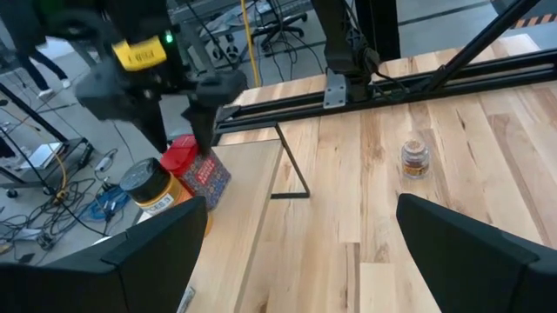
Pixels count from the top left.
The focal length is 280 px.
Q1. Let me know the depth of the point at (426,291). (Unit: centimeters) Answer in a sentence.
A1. Its depth is about 35.5 cm.

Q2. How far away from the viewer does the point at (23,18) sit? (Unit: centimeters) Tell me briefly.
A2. Somewhere near 19.7 cm.

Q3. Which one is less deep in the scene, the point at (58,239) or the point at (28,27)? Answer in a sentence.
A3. It's the point at (28,27).

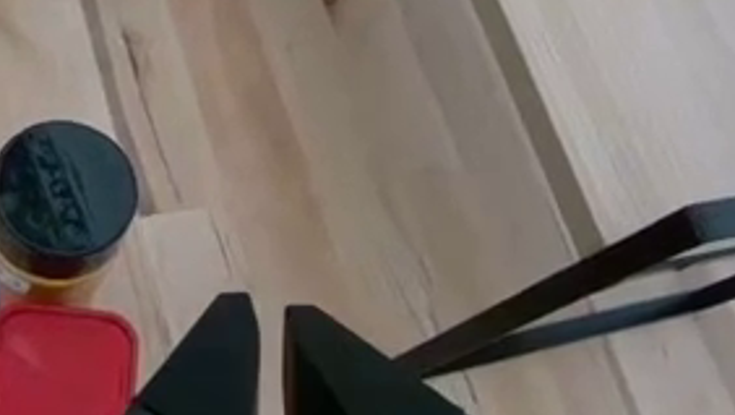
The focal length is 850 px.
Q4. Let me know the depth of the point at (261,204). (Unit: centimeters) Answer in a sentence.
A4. Its depth is about 39.6 cm.

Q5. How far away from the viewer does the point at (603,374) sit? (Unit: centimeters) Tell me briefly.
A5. Somewhere near 44.7 cm.

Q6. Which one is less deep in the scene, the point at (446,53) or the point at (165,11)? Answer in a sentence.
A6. It's the point at (165,11).

